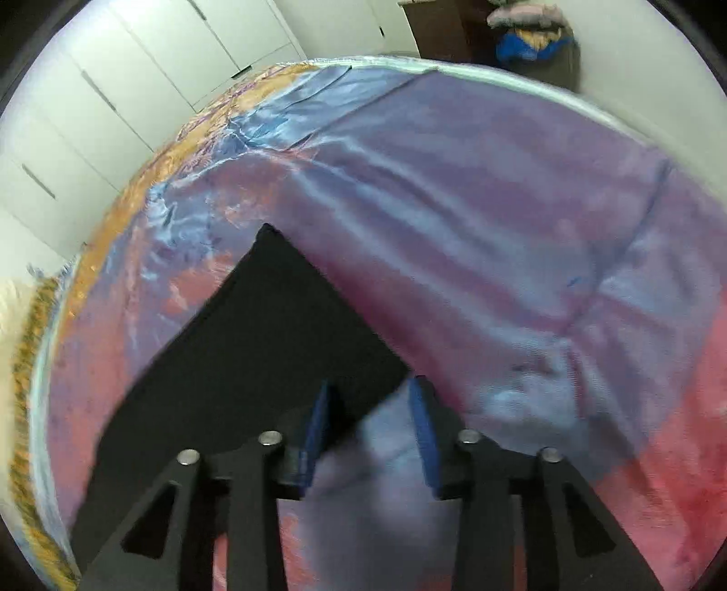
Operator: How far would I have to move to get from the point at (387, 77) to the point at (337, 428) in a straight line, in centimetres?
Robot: Roughly 37.3 centimeters
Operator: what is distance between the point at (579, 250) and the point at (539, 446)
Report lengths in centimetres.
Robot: Roughly 9.8 centimeters
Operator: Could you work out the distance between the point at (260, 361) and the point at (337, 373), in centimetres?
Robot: Roughly 4.9 centimeters
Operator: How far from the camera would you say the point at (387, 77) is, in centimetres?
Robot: Roughly 25.7 centimeters
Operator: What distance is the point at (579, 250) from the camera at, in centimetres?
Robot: Roughly 11.2 centimeters
